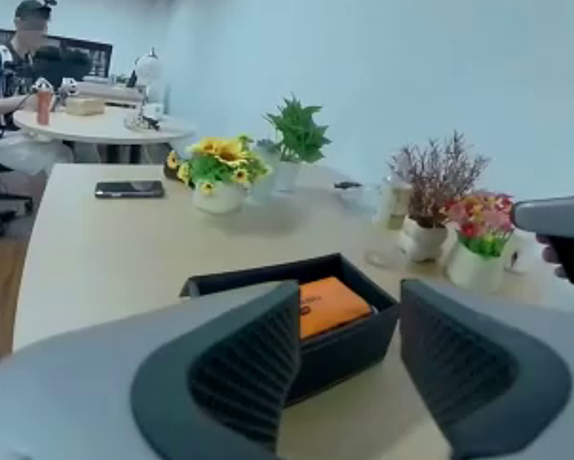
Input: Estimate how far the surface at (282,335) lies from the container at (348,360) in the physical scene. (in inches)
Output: 10
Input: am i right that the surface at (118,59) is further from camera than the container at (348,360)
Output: yes
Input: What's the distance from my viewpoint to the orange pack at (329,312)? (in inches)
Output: 12
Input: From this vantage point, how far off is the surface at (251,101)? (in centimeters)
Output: 190
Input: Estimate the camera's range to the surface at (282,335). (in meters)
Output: 0.10
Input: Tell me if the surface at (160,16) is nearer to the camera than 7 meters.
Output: yes
